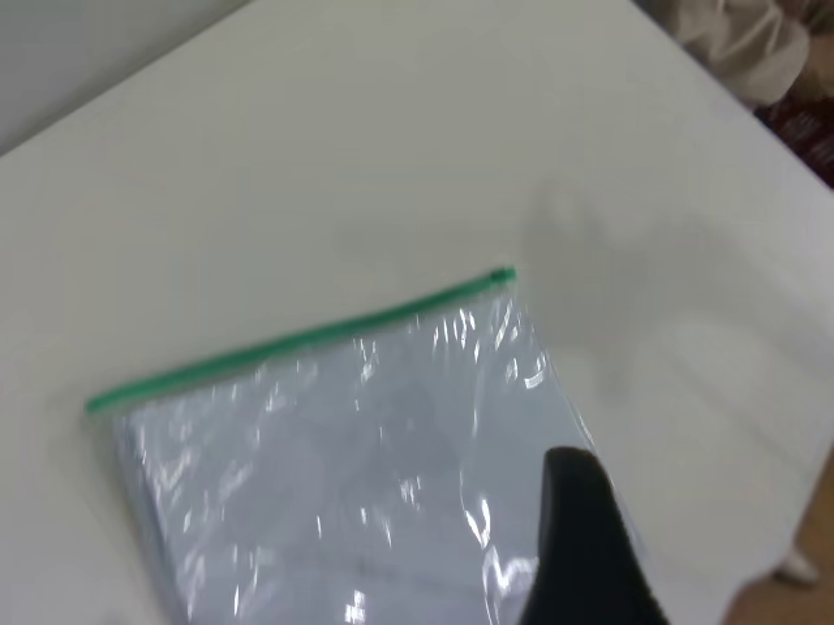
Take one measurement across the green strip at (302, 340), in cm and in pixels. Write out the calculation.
Actual size ~ 30.3 cm
Edges: (84, 408), (515, 275)
Apparent size = sqrt((515 - 84)**2 + (408 - 275)**2) = 451 px
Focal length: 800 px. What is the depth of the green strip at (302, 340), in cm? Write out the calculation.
Depth = focal length * actual size / apparent size = 800 * 30.3 / 451 = 53.7 cm
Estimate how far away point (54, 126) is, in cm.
53.0
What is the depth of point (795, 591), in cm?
57.6
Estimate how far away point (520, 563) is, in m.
0.531
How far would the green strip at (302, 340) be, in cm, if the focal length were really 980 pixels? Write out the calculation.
Depth = focal length * actual size / apparent size = 980 * 30.3 / 451 = 65.8 cm
